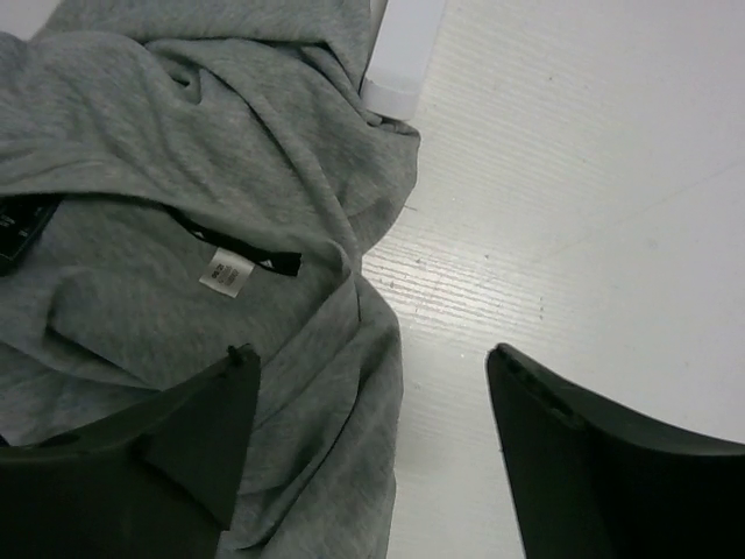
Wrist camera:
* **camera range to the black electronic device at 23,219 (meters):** 0.17
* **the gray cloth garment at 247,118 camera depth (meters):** 0.20
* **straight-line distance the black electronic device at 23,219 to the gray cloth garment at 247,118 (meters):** 0.09
